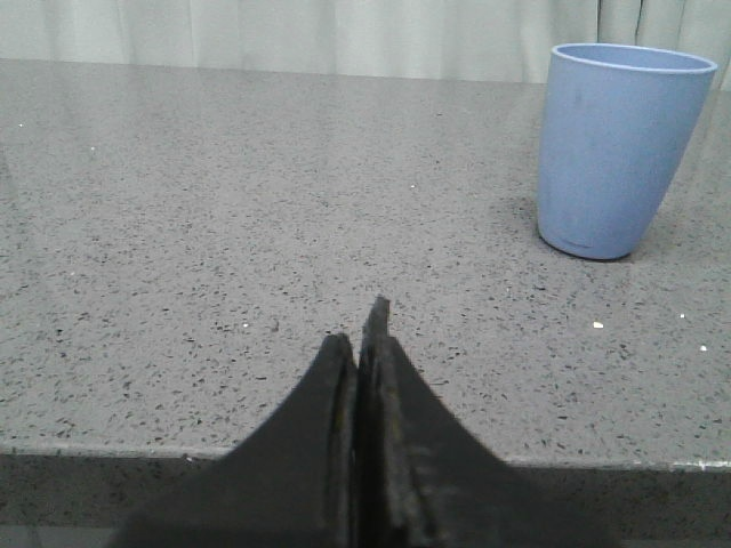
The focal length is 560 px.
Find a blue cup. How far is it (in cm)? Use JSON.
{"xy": [617, 148], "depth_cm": 27.6}
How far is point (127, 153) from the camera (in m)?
0.439
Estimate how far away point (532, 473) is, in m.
0.197
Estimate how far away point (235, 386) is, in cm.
21.2
